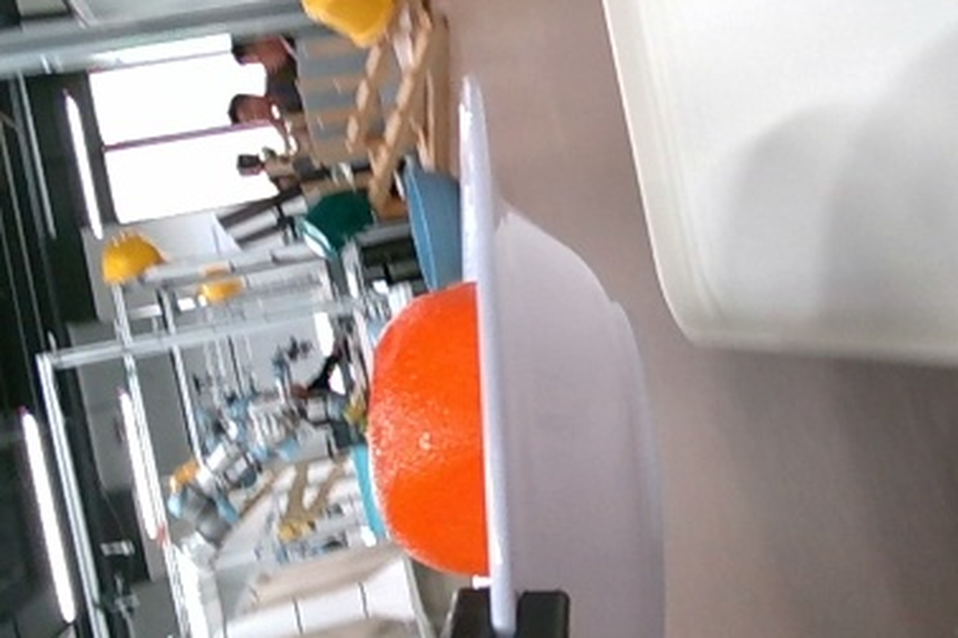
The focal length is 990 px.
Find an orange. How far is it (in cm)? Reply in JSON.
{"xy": [428, 359], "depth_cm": 22.0}
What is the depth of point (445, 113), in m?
1.032
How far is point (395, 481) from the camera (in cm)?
21.9
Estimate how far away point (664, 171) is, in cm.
43.6
